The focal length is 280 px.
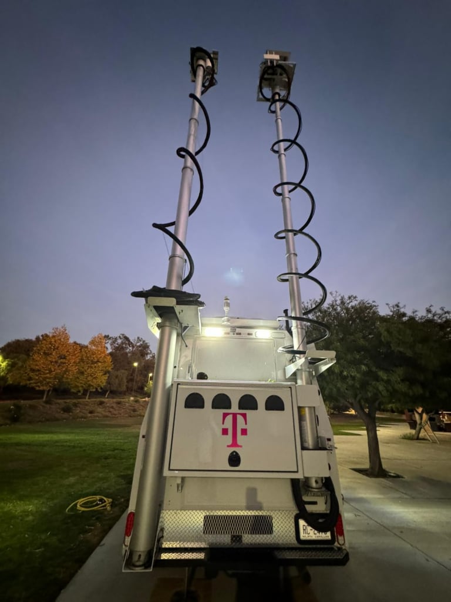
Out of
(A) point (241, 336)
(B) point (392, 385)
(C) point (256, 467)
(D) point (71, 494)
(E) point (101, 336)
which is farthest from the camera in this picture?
(E) point (101, 336)

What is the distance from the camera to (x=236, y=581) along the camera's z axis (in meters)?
3.56

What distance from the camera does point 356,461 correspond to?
480 inches

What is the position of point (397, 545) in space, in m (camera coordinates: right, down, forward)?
(2.80, 3.99, 4.62)

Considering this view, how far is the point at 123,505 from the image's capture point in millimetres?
6281

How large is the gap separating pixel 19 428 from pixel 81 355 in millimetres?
17888

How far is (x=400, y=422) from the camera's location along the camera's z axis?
38844mm

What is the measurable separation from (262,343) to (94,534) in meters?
4.35

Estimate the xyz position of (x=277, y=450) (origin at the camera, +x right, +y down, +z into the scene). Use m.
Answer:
(0.57, 1.64, 3.12)

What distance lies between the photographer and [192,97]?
4984 mm

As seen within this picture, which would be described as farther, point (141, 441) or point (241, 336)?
point (241, 336)

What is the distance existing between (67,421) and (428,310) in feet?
89.7

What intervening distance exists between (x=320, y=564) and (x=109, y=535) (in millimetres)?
3793

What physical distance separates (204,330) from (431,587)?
4411 millimetres

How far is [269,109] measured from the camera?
6.45 m

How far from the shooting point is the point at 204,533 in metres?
3.03

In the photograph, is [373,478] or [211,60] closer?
[211,60]

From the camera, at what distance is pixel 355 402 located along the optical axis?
950cm

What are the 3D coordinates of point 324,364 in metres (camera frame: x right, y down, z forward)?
(1.29, 0.83, 3.70)

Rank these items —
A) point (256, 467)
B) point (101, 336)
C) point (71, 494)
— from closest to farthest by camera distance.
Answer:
point (256, 467) < point (71, 494) < point (101, 336)

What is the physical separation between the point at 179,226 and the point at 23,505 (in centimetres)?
677

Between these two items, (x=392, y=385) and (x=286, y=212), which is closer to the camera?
(x=286, y=212)

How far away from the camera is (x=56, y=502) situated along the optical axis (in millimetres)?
6223
